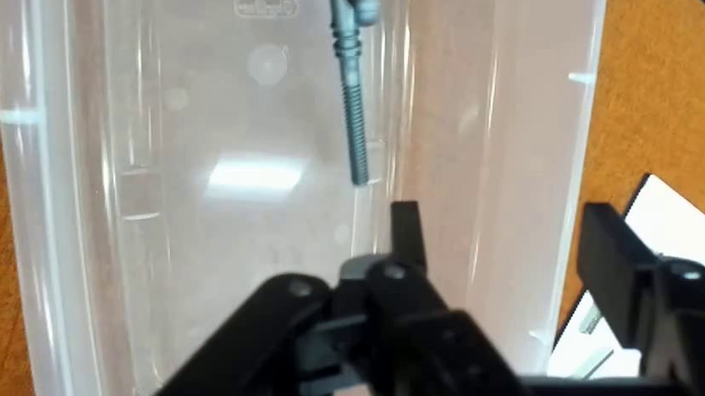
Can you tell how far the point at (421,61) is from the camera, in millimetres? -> 426
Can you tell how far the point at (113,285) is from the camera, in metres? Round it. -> 0.38
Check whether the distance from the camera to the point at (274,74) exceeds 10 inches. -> yes
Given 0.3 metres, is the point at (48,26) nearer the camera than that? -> yes
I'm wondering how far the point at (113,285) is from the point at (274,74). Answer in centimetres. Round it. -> 16
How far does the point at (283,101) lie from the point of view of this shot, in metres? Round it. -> 0.40
